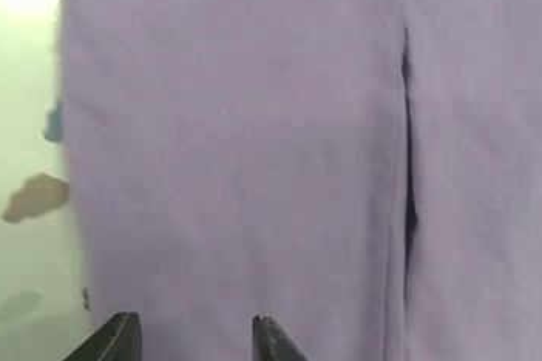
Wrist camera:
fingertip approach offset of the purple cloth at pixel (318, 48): 9.5 centimetres
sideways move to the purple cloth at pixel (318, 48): right: 3.9 centimetres
